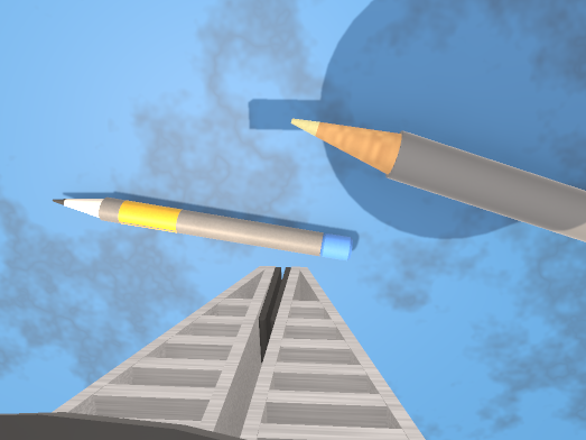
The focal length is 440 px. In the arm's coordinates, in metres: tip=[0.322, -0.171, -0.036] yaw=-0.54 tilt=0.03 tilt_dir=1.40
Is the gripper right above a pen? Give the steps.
Pen: pixel (214, 227)
Where the gripper would land: (311, 195)
Error right in the picture ≈ -0.035 m
Error up in the picture ≈ -0.010 m
Picture right, in the arm's axes = (cos(yaw), sin(yaw)) = (cos(-0.54), sin(-0.54)) = (0.858, -0.514)
Picture up, in the arm's axes = (-sin(yaw), cos(yaw)) = (0.514, 0.858)
Move = error right * picture right + error up * picture up = -0.035 * (0.858, -0.514) + (-0.010) * (0.514, 0.858) = (-0.035, 0.009) m
Target = tip + move = (0.322, -0.171) + (-0.035, 0.009) = (0.287, -0.162) m
Length of the move = sqrt((-0.035)^2 + 0.009^2) = 0.036 m
Lined up (within 0.02 m)? 0.036 >= 0.02, so no
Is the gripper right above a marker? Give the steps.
Marker: pixel (501, 189)
Where the gripper would land: (311, 195)
Error right in the picture ≈ 0.063 m
Error up in the picture ≈ 0.010 m
Picture right, in the arm's axes = (cos(yaw), sin(yaw)) = (cos(-0.54), sin(-0.54)) = (0.858, -0.514)
Picture up, in the arm's axes = (-sin(yaw), cos(yaw)) = (0.514, 0.858)
Move = error right * picture right + error up * picture up = 0.063 * (0.858, -0.514) + 0.010 * (0.514, 0.858) = (0.059, -0.024) m
Target = tip + move = (0.322, -0.171) + (0.059, -0.024) = (0.381, -0.195) m
Length of the move = sqrt(0.059^2 + (-0.024)^2) = 0.064 m
Lined up (within 0.02 m)? 0.064 >= 0.02, so no
